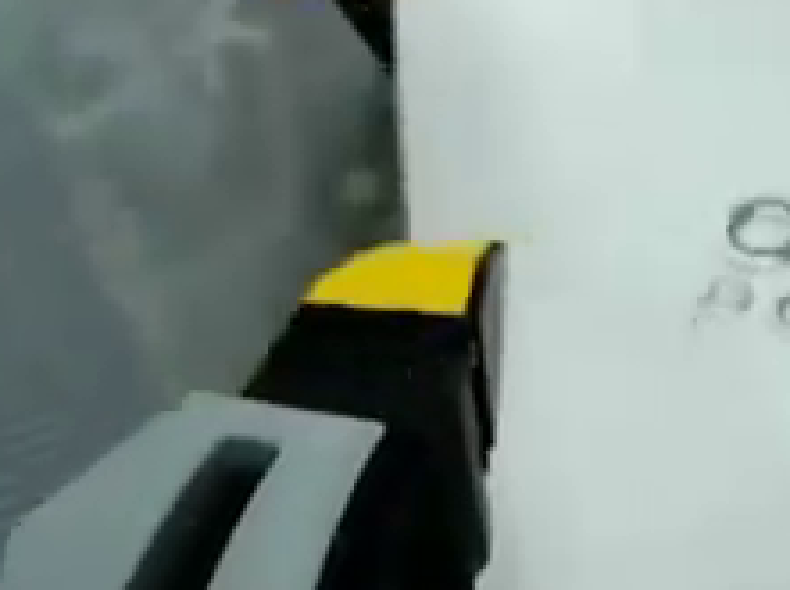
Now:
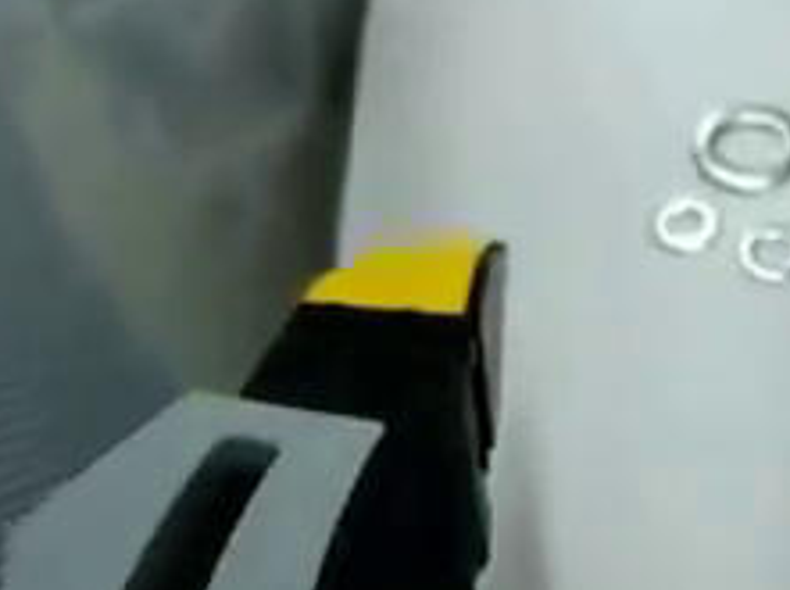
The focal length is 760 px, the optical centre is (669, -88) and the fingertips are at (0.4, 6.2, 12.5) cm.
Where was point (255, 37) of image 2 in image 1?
[284, 138]
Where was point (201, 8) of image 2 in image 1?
[237, 111]
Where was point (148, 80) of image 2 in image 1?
[197, 179]
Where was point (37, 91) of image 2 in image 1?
[103, 191]
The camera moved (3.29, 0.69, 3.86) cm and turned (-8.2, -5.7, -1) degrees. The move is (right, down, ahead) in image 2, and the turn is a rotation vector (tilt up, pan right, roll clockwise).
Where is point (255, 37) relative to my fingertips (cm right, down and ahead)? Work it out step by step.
Match in image 1: (284, 138)
Lens distortion: large, but it mostly cancels out here
Without the rotation = (284, 138) rotated by (8.2, 5.7, 1) degrees = (382, 11)
Disparity in x = 382 - 255 = 127 px
Pixels from centre = 382 - 669 = -287 px
Depth = (focal length * move right - pixels from centre * move ahead) / disparity = (760 * 3.29 - (-287) * 3.86) / 127 = (2500.4 - (-1107.82)) / 127 = 3608.22 / 127 = 28.4 cm
Right of the camera ~ -17.5 cm
Down from the camera ~ 5.3 cm
Offset = (right, down, depth) - fingertips = (-17.5, 5.3, 28.4) - (0.4, 6.2, 12.5) = (-17.9, -0.9, 15.9) cm
Between the fingers? no
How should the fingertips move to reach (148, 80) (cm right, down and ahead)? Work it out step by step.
Match in image 1: (197, 179)
Lens distortion: too large to triangulate
Depth by eye ~ 21.8 cm
Right of the camera ~ -18.5 cm
Down from the camera ~ 6.0 cm
Offset = (right, down, depth) - fingertips = (-18.5, 6.0, 21.8) - (0.4, 6.2, 12.5) = (-18.9, -0.2, 9.3) cm
Between the fingers? no
